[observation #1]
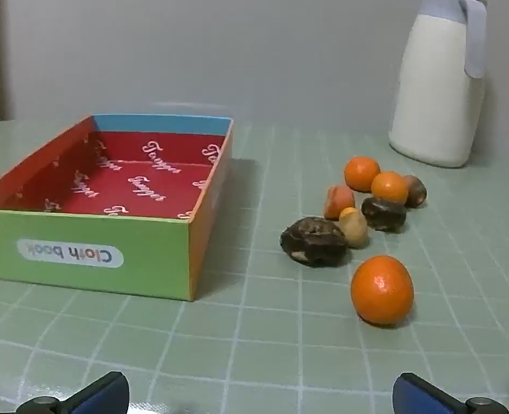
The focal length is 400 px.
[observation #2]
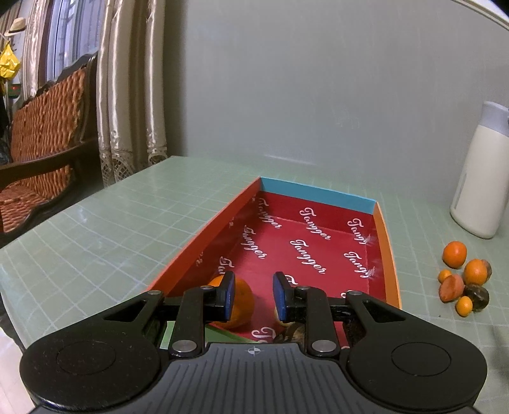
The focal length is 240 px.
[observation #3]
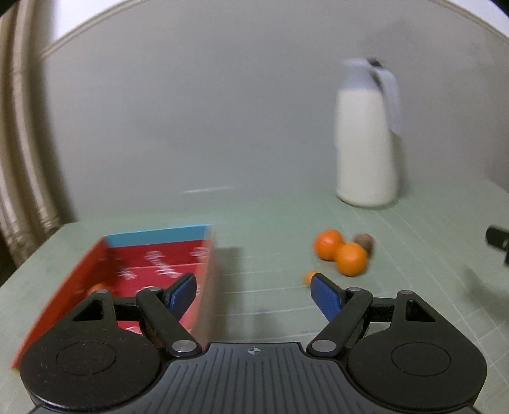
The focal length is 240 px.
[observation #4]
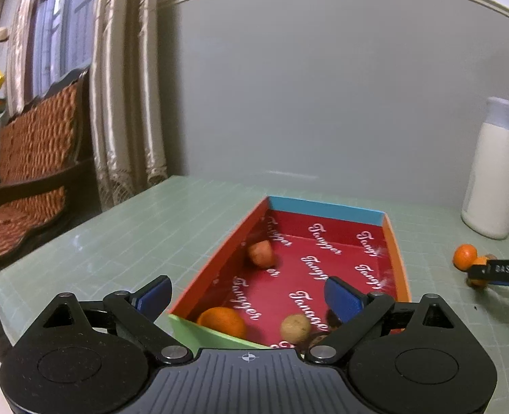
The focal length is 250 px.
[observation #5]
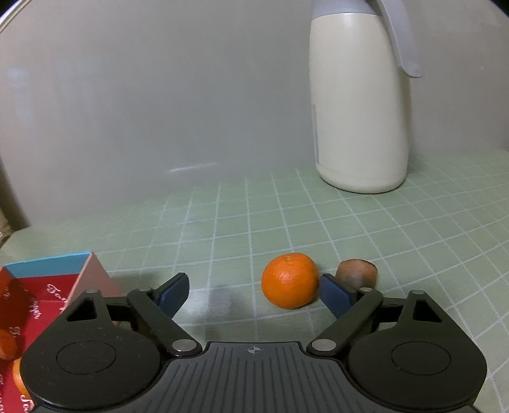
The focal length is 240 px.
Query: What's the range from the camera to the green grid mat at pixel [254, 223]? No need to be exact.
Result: roughly 25 cm
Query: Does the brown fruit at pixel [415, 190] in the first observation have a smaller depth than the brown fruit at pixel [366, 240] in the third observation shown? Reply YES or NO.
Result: NO
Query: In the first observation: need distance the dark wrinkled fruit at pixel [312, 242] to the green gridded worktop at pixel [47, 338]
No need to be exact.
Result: roughly 19 cm
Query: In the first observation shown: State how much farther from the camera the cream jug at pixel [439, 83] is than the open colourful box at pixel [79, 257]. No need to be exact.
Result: roughly 25 cm
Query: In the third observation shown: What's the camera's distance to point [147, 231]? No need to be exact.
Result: roughly 29 cm
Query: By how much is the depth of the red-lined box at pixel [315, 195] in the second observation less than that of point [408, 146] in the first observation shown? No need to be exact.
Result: 23 cm
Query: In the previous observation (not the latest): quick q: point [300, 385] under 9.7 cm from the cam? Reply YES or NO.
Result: YES
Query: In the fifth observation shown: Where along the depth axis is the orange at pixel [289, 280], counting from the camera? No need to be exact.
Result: roughly 14 cm
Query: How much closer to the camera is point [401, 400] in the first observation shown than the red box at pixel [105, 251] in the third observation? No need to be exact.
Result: 16 cm
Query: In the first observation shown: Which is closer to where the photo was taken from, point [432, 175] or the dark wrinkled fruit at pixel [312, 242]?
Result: the dark wrinkled fruit at pixel [312, 242]
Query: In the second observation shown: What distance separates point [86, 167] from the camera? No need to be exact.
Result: roughly 60 cm
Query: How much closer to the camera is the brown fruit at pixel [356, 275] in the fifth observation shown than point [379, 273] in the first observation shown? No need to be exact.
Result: 9 cm
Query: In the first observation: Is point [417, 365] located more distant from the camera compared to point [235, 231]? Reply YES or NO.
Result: NO
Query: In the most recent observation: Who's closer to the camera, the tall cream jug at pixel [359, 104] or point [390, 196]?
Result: the tall cream jug at pixel [359, 104]
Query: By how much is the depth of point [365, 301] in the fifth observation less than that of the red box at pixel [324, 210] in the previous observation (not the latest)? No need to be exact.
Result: 24 cm
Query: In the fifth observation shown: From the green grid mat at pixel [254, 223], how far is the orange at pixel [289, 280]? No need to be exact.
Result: roughly 11 cm
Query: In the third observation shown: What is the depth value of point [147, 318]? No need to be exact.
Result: roughly 7 cm
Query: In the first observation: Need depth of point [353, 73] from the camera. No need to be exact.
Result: roughly 61 cm
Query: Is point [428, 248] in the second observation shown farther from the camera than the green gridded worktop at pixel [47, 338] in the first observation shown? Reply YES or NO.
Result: YES
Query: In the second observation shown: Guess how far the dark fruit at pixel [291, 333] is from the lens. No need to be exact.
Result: roughly 17 cm
